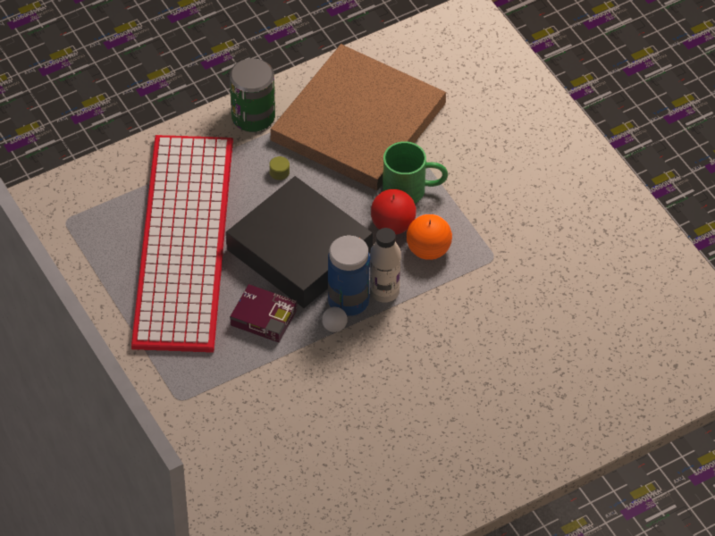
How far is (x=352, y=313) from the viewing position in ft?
13.915

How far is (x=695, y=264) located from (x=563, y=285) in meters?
0.220

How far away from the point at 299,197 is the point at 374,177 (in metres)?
0.136

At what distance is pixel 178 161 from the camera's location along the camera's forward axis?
14.516 feet

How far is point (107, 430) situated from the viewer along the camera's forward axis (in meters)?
3.656

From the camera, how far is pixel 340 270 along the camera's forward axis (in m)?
4.162

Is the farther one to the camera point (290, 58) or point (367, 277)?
point (290, 58)

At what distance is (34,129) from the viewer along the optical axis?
5709 mm

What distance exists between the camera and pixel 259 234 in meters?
4.292

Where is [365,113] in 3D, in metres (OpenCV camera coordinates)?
(0.014, -0.257, 4.471)

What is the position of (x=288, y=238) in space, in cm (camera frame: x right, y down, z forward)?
(-11.1, -4.8, 428.8)

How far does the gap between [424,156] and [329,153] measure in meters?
0.168

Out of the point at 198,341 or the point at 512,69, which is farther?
the point at 512,69

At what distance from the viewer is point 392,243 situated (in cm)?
417.1

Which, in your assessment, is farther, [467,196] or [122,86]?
[122,86]

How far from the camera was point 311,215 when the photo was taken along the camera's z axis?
431.6 cm

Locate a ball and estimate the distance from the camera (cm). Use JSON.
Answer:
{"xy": [334, 319], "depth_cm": 420.5}

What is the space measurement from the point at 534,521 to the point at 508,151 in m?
0.946

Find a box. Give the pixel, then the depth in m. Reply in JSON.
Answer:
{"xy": [293, 239], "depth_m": 4.286}
